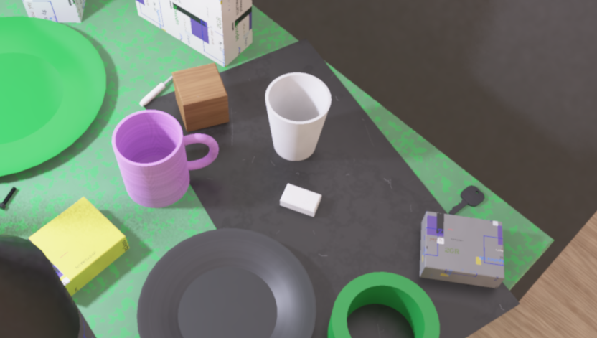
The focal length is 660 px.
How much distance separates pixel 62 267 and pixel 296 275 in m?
0.239

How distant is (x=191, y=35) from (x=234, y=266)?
12.95 inches

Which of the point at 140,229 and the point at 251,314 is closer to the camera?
the point at 251,314

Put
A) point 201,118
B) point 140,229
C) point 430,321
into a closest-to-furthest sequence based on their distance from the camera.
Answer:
point 430,321 < point 140,229 < point 201,118

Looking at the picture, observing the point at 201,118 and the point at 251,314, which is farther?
the point at 201,118

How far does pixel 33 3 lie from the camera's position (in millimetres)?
871

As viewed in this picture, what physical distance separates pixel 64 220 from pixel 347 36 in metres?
0.861

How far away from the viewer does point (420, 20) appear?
1217 mm

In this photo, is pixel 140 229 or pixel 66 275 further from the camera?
pixel 140 229

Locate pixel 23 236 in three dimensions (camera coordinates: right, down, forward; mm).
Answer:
(-300, 74, 721)

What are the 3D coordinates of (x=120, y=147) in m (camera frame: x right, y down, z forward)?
(-0.194, -0.023, 0.721)

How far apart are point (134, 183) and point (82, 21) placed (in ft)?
1.032

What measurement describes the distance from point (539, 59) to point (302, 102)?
0.486 meters

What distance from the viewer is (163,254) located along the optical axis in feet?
2.356

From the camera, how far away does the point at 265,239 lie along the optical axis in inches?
28.06

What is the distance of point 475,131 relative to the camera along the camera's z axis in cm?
128.4

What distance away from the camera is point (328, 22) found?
1432mm

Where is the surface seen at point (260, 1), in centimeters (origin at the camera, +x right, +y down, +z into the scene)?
(-9.2, -40.3, 158.5)

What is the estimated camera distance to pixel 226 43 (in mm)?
839

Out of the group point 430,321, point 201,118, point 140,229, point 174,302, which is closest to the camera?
point 430,321

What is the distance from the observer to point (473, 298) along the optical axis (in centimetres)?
70.7

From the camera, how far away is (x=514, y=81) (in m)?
1.133

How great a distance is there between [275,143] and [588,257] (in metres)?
1.144
